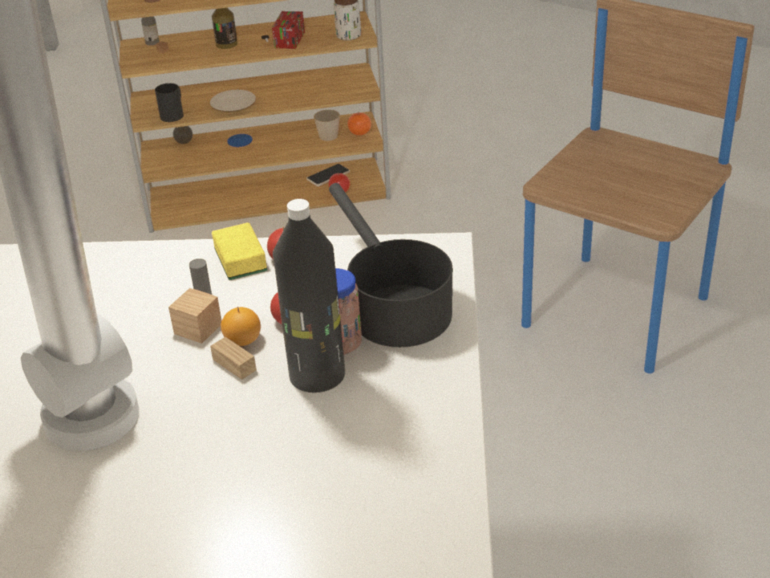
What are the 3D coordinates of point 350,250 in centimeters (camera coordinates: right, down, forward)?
(-6.3, -7.0, 200.6)

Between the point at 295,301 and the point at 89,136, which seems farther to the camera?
the point at 89,136

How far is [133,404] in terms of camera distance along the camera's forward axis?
1.656 metres

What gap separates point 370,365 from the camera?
5.737 ft

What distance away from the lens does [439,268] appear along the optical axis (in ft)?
6.064

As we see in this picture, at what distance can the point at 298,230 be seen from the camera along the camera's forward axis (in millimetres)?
1557

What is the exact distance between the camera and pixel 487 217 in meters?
3.690

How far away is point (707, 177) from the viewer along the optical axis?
2.953m

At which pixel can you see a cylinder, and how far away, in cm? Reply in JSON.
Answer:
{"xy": [200, 275], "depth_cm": 187.6}

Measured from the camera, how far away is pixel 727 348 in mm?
3099

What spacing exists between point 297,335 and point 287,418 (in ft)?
0.418

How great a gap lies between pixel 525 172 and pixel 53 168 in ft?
8.886

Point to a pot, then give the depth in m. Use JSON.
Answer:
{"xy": [397, 281], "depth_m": 1.903}

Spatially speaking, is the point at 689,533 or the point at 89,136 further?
the point at 89,136

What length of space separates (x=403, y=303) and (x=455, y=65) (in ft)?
10.004

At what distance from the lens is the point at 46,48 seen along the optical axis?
4.921 meters

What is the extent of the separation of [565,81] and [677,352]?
1.684 meters

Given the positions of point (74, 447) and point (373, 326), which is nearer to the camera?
point (74, 447)

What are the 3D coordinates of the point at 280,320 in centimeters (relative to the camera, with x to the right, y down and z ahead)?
(-17.0, 5.1, 181.5)
